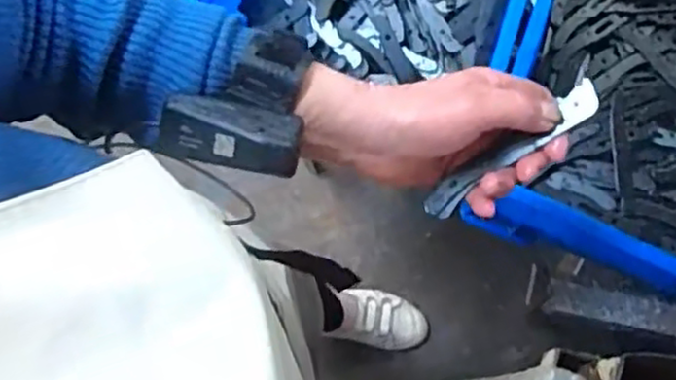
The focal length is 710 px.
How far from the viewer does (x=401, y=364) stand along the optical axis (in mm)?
1318

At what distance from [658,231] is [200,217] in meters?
0.490

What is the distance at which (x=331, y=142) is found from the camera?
0.401m

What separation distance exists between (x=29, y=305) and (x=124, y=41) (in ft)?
0.618

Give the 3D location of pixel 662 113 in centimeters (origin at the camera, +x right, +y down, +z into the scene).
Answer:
(32.2, -7.5, 65.9)

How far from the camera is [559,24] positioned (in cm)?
68.6

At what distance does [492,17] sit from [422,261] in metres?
0.685

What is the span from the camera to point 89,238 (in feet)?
0.821

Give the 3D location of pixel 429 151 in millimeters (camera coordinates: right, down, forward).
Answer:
(53, -22, 397)

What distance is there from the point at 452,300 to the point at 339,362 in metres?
0.236

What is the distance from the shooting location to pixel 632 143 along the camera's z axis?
0.658 m

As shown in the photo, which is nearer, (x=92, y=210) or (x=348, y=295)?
(x=92, y=210)

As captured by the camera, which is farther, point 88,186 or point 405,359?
point 405,359

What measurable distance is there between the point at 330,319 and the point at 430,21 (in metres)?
0.714

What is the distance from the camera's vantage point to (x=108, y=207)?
265mm

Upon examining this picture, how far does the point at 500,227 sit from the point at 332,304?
66.4cm

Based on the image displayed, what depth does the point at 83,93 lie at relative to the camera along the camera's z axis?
1.232ft

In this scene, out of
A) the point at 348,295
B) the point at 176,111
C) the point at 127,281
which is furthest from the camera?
the point at 348,295

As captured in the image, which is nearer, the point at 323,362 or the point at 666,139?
the point at 666,139

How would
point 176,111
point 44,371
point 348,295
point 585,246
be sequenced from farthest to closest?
point 348,295, point 585,246, point 176,111, point 44,371

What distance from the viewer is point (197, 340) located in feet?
0.859

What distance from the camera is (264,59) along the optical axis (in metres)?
0.387

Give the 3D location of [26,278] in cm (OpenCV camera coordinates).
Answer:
(-9.0, 2.5, 22.8)
